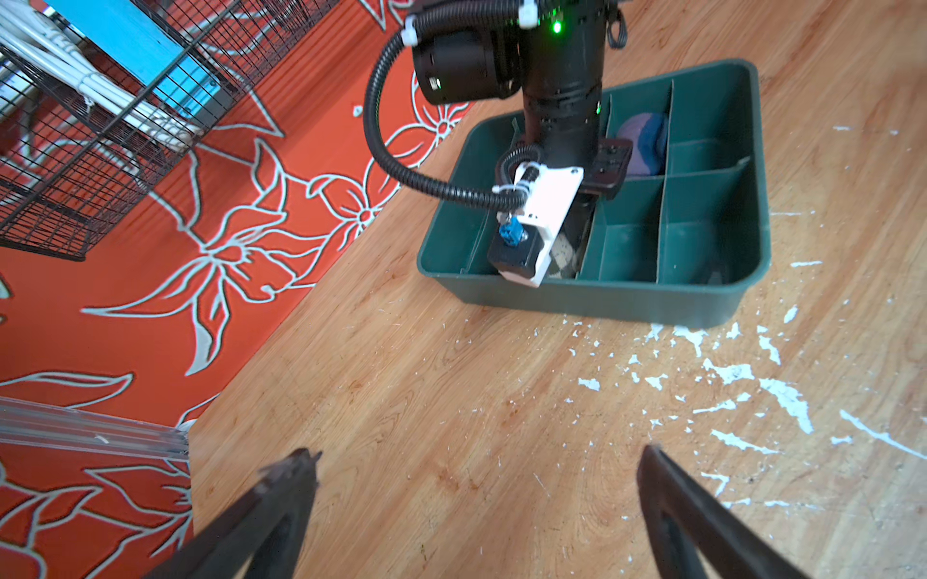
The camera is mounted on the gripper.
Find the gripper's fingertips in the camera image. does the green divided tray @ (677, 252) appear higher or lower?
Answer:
higher
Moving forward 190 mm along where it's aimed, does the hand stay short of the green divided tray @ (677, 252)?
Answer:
yes
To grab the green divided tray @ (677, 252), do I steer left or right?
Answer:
right
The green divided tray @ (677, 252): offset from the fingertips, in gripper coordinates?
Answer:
right 211 mm; down 36 mm; forward 239 mm
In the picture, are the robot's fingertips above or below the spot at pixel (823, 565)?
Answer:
above
